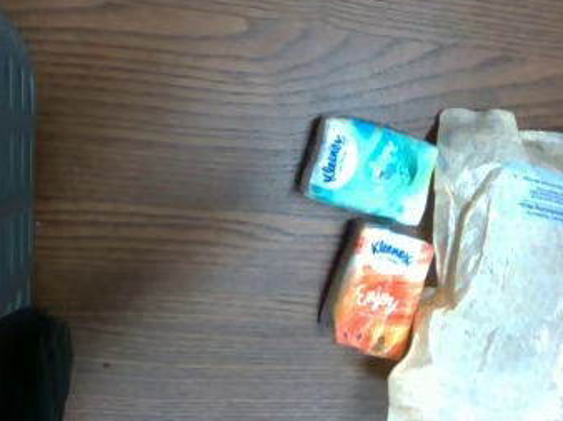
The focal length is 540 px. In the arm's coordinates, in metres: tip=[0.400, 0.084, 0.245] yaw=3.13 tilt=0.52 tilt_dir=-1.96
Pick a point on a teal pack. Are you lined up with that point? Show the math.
Teal pack: at (373, 163)
Spot straight below the gripper: (235, 210)
Gap right in the image ≈ 0.081 m
Gap up in the image ≈ 0.030 m
Image right, in the arm's axes = (cos(yaw), sin(yaw)) = (cos(3.13), sin(3.13)) = (-1.000, 0.012)
Image up, in the arm's axes = (-sin(yaw), cos(yaw)) = (-0.012, -1.000)
Move = gap right × image right + gap up × image up = 0.081 × (-1.000, 0.012) + 0.030 × (-0.012, -1.000) = (-0.081, -0.029) m
Goal = tip + move = (0.400, 0.084) + (-0.081, -0.029) = (0.319, 0.055) m
Length of the move = √((-0.081)² + (-0.029)²) = 0.086 m
Lined up (within 0.02 m)? 0.086 ≥ 0.02, so no
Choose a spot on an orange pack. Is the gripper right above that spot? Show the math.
Orange pack: at (377, 288)
Spot straight below the gripper: (235, 210)
Gap right in the image ≈ 0.085 m
Gap up in the image ≈ -0.047 m
Image right, in the arm's axes = (cos(yaw), sin(yaw)) = (cos(3.13), sin(3.13)) = (-1.000, 0.012)
Image up, in the arm's axes = (-sin(yaw), cos(yaw)) = (-0.012, -1.000)
Move = gap right × image right + gap up × image up = 0.085 × (-1.000, 0.012) + (-0.047) × (-0.012, -1.000) = (-0.084, 0.048) m
Goal = tip + move = (0.400, 0.084) + (-0.084, 0.048) = (0.316, 0.132) m
Length of the move = √((-0.084)² + 0.048²) = 0.097 m
Lined up (within 0.02 m)? 0.097 ≥ 0.02, so no
